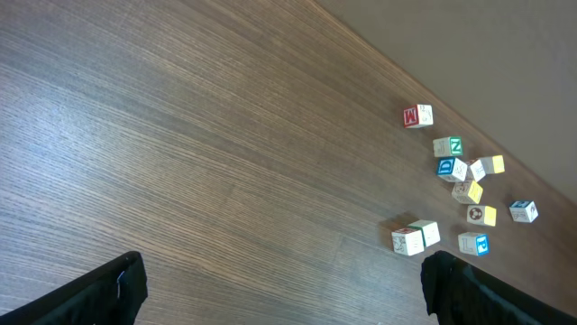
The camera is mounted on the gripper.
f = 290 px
### Could you estimate how far the spot at [469, 83] is from the camera, in cm? Answer in a sentence.
Seen from the camera, the spot at [469, 83] lies at a depth of 45.0 cm.

### In three-dimensional space, how far apart are the spot at [77, 91] and the spot at [215, 197], in cm? Answer in a sentence.
In the real scene, the spot at [77, 91] and the spot at [215, 197] are separated by 17.0 cm, point to point.

### Measure the spot at [469, 83] to the spot at [368, 113], straight line. In cm, please. Answer in a sentence.
A string stretched from the spot at [469, 83] to the spot at [368, 113] would measure 17.0 cm.

### What's the range from the camera to the spot at [368, 113], in cm? Answer in a sentence.
In this image, the depth of the spot at [368, 113] is roughly 43.3 cm.

### How much distance separates the camera from the spot at [215, 197], in cm? Answer in a sentence.
The range from the camera to the spot at [215, 197] is 32.9 cm.

### Which is closest to the camera between the spot at [375, 54] and the spot at [77, 91]? Answer in a sentence.
Checking the spot at [375, 54] against the spot at [77, 91], the one with less depth is the spot at [77, 91].

### what is distance of the spot at [235, 224] to the camera
In cm, please. Answer in a sentence.
The spot at [235, 224] appears at a camera distance of 33.5 cm.

